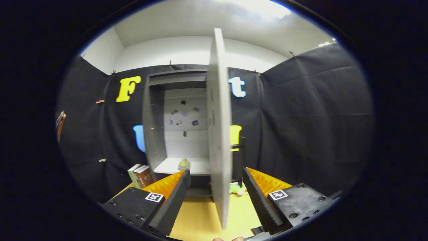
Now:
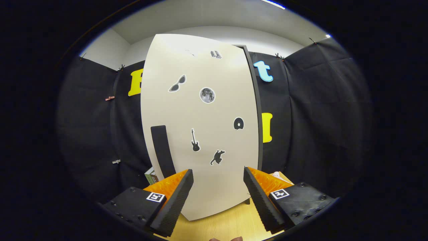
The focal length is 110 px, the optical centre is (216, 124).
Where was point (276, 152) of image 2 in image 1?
[246, 161]
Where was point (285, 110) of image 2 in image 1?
[255, 123]
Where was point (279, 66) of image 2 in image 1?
[255, 81]
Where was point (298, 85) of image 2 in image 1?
[269, 100]
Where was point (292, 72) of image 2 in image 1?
[266, 87]
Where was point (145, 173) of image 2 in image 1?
[128, 170]
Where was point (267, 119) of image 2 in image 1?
[236, 131]
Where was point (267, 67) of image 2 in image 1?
[242, 83]
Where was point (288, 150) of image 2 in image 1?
[257, 159]
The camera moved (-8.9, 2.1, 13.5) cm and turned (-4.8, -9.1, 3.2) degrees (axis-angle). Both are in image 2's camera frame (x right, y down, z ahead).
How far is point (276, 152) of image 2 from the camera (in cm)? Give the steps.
Same point in image 1: (246, 161)
Lens distortion: too large to triangulate
Depth ≈ 95.7 cm
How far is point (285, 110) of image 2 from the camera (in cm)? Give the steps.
Same point in image 1: (255, 123)
Lens distortion: too large to triangulate
Depth ≈ 91.7 cm
